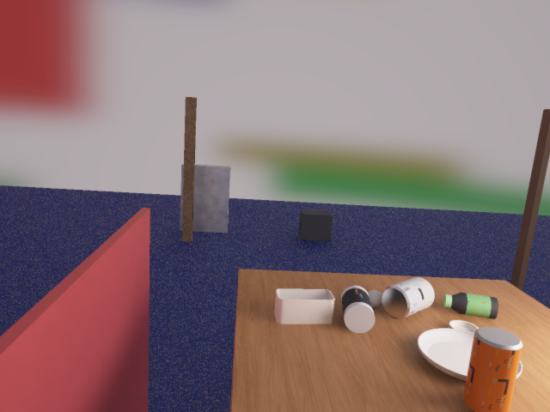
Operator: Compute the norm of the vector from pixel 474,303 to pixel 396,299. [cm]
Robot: About 19.0 centimeters.
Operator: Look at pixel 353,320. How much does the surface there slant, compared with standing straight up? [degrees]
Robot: About 0°.
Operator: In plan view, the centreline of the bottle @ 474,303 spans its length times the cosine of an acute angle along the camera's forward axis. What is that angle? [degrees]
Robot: About 77°.
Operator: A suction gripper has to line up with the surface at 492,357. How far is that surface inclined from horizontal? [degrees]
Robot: About 90°.
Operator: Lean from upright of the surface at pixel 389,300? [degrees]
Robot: About 0°.
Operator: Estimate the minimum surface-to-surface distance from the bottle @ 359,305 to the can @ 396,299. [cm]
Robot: About 3.1 centimeters.
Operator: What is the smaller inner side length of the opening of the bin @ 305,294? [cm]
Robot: About 5.3 centimeters.
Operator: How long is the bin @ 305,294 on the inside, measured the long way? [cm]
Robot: About 11.8 centimeters.
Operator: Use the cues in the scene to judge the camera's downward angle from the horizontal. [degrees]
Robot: About 12°.
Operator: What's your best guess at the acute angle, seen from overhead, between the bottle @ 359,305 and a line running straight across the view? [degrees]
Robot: About 85°.
